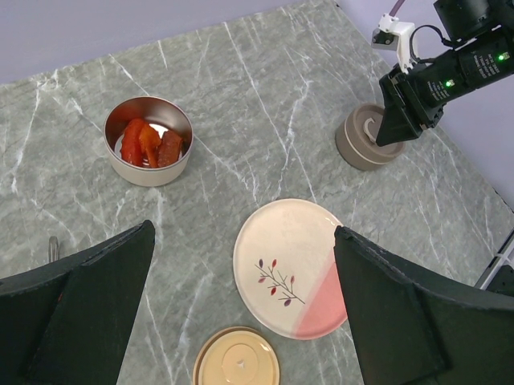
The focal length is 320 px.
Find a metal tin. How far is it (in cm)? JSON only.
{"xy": [165, 116], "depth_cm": 46.5}
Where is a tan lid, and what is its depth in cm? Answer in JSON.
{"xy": [236, 357], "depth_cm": 40.0}
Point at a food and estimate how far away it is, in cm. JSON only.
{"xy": [170, 148], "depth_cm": 45.7}
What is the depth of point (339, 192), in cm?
56.4
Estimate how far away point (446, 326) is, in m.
0.061
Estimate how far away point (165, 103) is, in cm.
44.7
